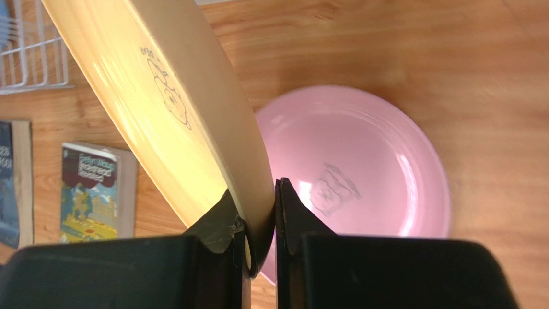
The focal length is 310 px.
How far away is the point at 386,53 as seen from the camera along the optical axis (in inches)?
10.64

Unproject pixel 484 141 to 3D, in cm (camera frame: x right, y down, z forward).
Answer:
(16.5, -1.0, 24.7)

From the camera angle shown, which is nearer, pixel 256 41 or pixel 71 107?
pixel 256 41

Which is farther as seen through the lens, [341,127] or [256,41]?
[256,41]

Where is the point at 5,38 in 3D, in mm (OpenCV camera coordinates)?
(-440, -190, 481)

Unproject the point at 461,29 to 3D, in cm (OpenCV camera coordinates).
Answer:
(14.9, -9.9, 24.7)

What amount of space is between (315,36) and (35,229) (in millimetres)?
551

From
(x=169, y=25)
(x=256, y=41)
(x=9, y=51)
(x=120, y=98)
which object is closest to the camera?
(x=169, y=25)

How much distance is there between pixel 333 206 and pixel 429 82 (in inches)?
5.20

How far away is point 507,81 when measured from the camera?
23.8cm

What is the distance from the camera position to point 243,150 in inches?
3.72

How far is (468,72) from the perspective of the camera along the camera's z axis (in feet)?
0.81

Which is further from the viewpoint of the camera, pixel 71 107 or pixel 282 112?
pixel 71 107

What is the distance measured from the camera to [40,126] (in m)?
0.48

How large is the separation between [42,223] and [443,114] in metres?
0.60

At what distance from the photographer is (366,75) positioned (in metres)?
0.28

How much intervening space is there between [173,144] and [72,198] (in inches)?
12.33

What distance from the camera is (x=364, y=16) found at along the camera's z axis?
0.902 ft

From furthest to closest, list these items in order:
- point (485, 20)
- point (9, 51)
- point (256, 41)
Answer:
point (9, 51)
point (256, 41)
point (485, 20)

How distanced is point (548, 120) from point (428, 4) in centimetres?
12.6

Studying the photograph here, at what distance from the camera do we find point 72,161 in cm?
42.1

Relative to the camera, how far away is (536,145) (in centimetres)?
23.4

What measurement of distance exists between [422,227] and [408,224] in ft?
0.03
